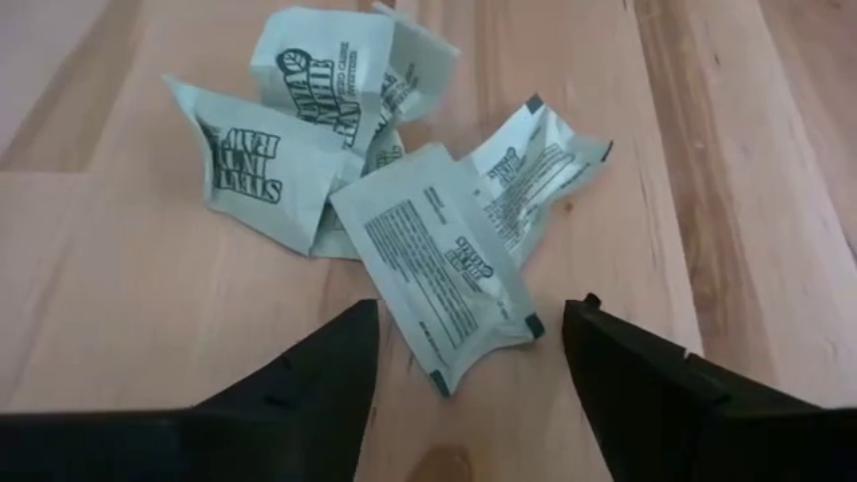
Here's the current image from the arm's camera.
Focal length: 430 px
How far forward must the end effector still travel before its fingertips draw even with the packet at [438, 263], in centimetres? 0.7
Sideways adjustment for the packet at [438, 263], in centimetres? Use signs: + is left. +1.0
